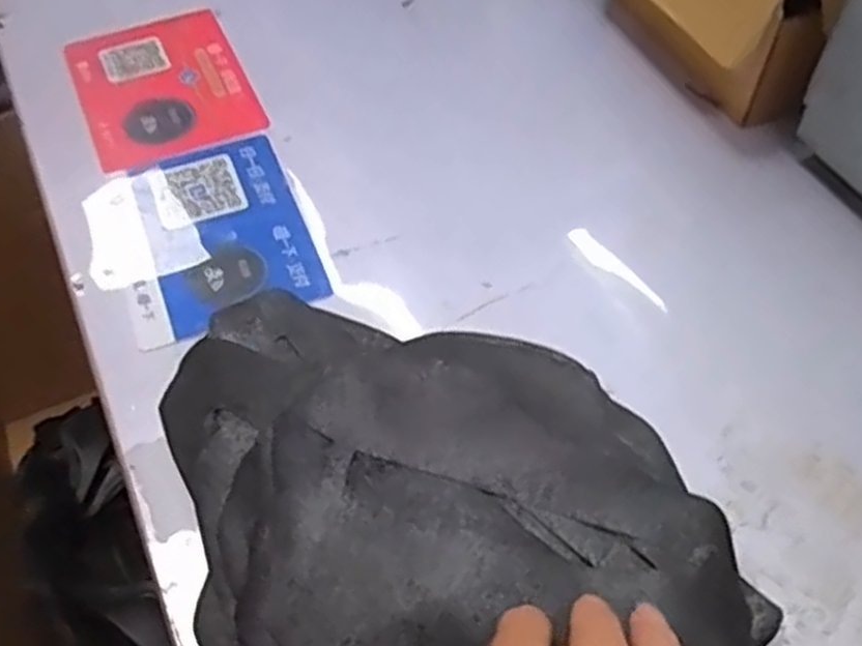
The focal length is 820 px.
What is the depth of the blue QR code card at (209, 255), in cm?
52.6
